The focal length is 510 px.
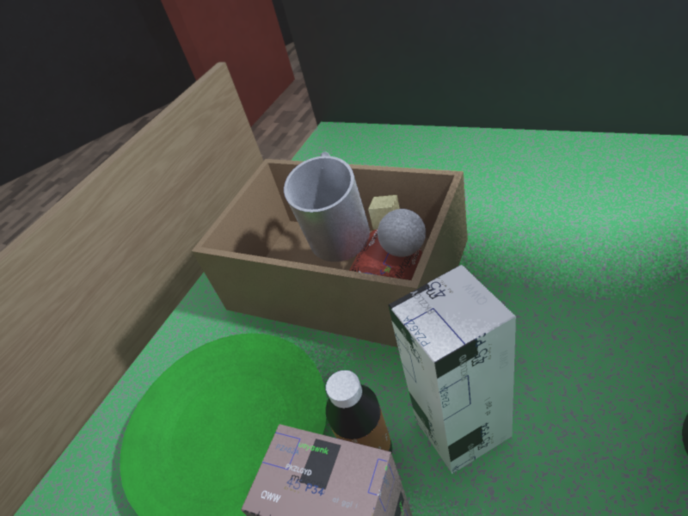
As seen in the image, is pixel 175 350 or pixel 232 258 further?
pixel 175 350

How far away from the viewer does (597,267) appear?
2.105ft

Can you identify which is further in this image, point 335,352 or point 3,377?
point 3,377

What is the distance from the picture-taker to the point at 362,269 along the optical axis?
0.611m

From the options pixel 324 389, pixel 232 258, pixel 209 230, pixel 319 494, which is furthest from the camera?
pixel 209 230

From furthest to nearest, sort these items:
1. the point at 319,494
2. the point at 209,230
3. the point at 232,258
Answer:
the point at 209,230
the point at 232,258
the point at 319,494

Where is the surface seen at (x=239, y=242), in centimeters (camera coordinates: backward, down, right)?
(-72.2, -2.3, -14.9)

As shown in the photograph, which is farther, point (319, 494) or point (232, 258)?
point (232, 258)

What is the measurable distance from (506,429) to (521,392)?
0.206ft

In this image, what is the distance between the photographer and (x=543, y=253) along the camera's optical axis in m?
0.677

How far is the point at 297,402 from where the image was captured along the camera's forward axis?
1.925ft

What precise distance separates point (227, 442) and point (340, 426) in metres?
0.182

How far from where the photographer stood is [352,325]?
2.054ft

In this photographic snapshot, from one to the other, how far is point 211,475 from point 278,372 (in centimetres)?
13.4

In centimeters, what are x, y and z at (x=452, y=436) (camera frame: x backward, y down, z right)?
(-45.2, 15.9, 9.7)

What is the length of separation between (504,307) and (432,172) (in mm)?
307

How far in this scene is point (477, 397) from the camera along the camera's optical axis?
0.430 meters

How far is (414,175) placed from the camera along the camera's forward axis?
0.666 metres

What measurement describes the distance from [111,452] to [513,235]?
0.589 meters

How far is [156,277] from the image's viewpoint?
987 millimetres

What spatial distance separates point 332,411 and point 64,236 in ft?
1.891

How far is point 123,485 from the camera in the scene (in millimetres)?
546

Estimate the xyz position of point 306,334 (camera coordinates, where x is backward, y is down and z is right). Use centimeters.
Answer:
(-66.6, 10.1, -4.9)
